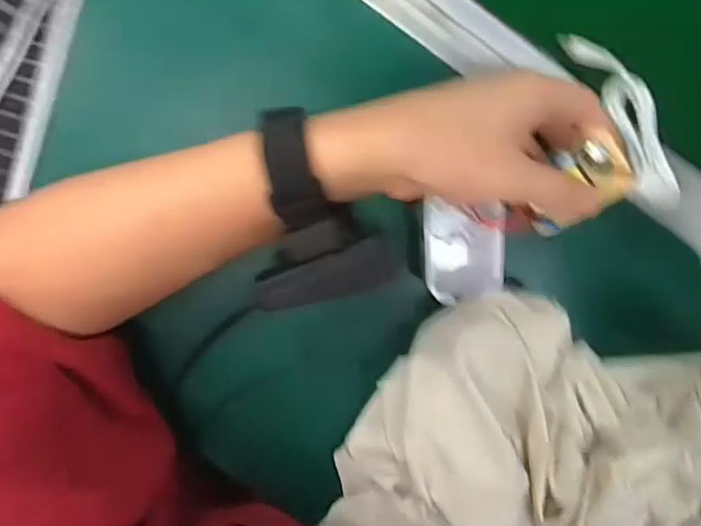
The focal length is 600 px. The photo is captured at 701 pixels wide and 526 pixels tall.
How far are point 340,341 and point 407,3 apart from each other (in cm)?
21.6

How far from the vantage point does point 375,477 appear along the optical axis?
37.9 cm

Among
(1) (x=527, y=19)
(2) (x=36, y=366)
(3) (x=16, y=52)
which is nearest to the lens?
(2) (x=36, y=366)

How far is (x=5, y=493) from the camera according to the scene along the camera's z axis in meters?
0.22

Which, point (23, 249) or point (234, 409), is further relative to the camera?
point (234, 409)

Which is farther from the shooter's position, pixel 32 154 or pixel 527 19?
pixel 527 19

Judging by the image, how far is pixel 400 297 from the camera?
1.247 feet

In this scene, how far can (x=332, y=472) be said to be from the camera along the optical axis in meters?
0.39

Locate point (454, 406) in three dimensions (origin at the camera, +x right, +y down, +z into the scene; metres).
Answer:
(0.059, 0.081, 0.340)

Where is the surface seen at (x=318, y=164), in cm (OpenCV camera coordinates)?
(-1.4, -4.5, 27.1)

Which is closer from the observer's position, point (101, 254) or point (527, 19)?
point (101, 254)

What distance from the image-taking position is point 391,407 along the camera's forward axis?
1.173ft

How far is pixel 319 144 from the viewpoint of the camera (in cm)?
27.0

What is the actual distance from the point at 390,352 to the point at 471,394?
67mm

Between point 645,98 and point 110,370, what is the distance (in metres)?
0.35

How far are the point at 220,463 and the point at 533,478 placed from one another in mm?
189

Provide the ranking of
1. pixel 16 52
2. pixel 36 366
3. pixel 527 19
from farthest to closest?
pixel 527 19
pixel 16 52
pixel 36 366

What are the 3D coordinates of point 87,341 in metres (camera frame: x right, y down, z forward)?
(-0.131, 0.039, 0.305)

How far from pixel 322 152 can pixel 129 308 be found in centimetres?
12.6

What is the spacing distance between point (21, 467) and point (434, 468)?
20.8 cm

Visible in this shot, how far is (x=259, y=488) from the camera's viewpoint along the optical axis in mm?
379

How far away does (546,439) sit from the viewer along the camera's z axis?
346 millimetres

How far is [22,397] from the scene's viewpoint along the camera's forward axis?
254 mm
